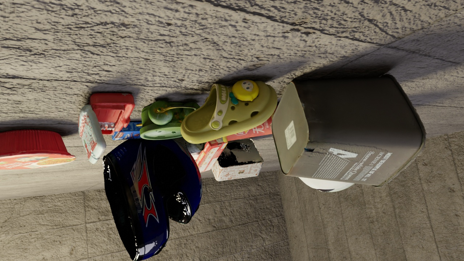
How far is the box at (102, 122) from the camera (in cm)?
63.5
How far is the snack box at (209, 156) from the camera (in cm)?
110.4
